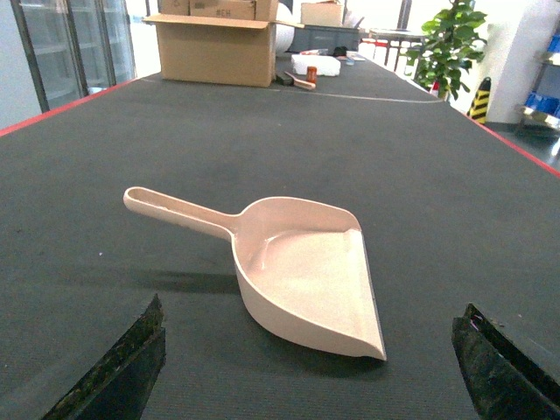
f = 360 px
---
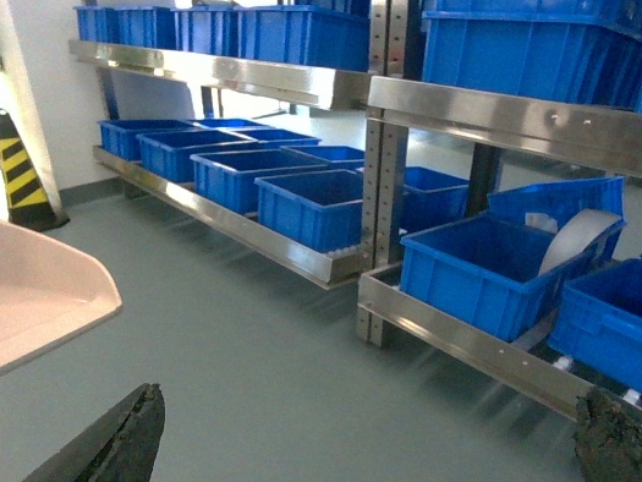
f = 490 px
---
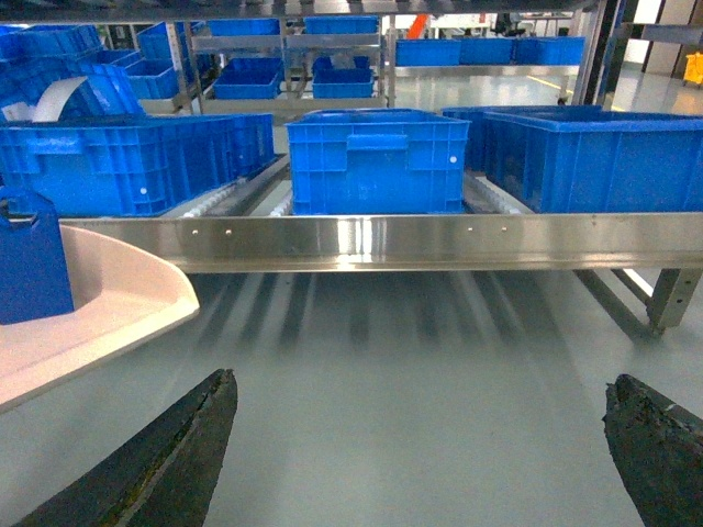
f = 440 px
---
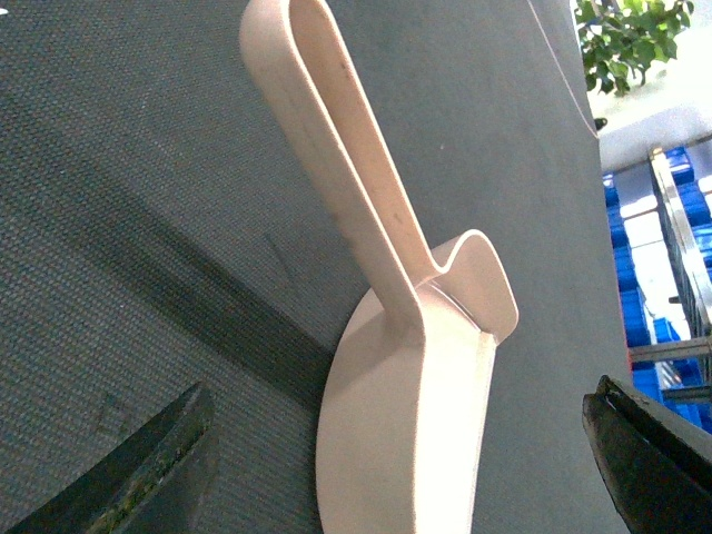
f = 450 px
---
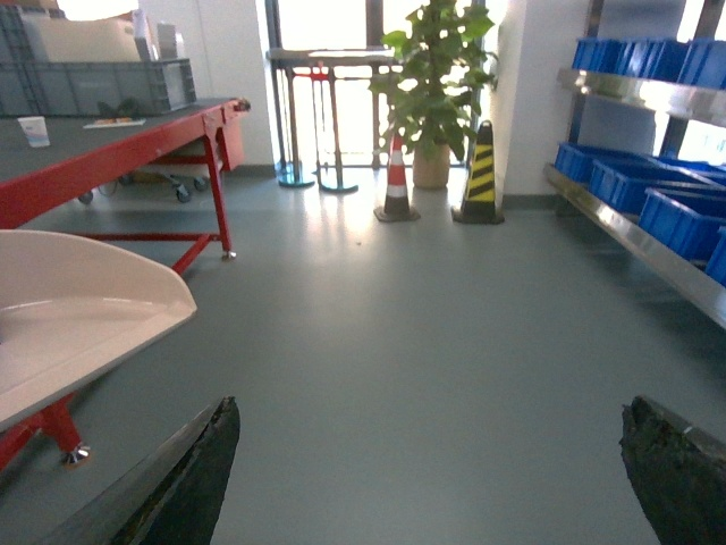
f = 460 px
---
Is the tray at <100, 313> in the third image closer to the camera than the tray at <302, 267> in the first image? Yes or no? yes
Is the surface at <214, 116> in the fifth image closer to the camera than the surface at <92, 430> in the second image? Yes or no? no
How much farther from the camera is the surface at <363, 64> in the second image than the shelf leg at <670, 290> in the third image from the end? 0.496 meters
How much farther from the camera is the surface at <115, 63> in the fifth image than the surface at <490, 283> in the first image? 1.535 meters
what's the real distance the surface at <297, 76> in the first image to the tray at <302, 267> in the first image 1.574 meters
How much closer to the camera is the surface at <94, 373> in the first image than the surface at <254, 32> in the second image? 1.468 meters
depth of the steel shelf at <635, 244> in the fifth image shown 2.019 meters
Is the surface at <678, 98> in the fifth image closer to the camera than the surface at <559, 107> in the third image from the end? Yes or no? no
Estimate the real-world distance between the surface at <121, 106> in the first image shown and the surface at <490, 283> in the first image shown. 1.076 meters
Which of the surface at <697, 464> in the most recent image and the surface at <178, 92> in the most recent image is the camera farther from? the surface at <178, 92> in the most recent image
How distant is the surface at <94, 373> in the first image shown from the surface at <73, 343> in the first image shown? 0.311 meters
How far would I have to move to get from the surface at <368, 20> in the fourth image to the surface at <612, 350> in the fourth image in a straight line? 0.605 meters
